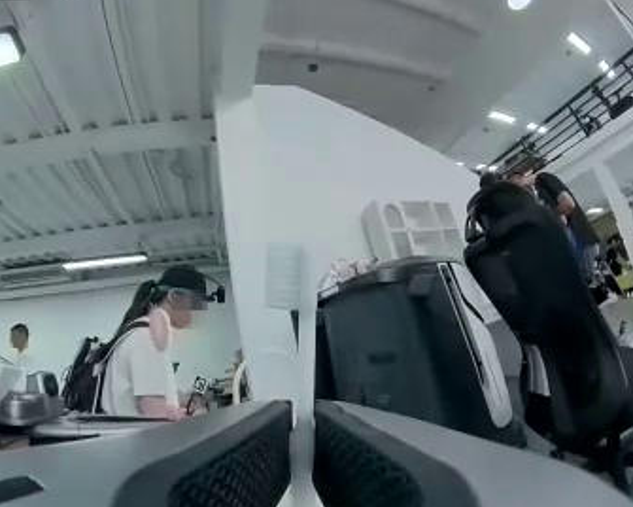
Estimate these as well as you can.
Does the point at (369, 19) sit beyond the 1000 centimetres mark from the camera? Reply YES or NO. NO
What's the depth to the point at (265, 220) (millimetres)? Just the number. 1471
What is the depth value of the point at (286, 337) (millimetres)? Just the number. 1285
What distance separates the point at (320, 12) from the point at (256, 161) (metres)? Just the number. 4.732
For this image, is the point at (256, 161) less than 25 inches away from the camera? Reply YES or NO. NO
